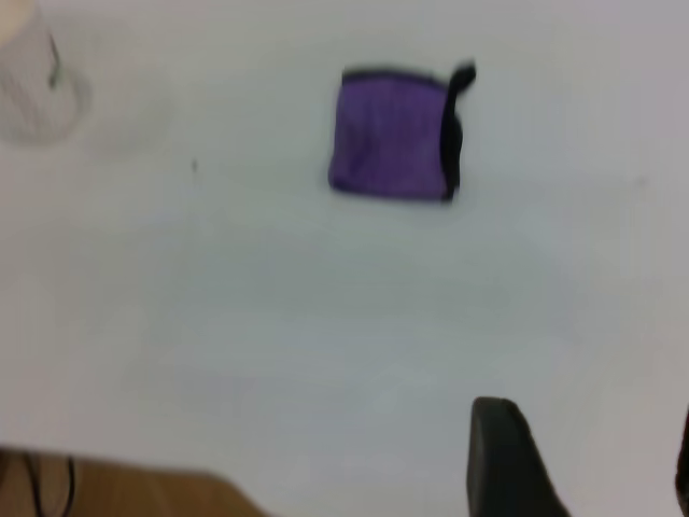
If a tracker's offset is estimated x minus true x (rightward positive), and it put the estimate on the cup at pixel column 39, row 107 when the truth was the purple rag at pixel column 398, row 128, is the offset negative or positive?

negative

To push the purple rag at pixel column 398, row 128 closer to the cup at pixel column 39, row 107, which way in the camera image should the gripper shove it, right or left?

left

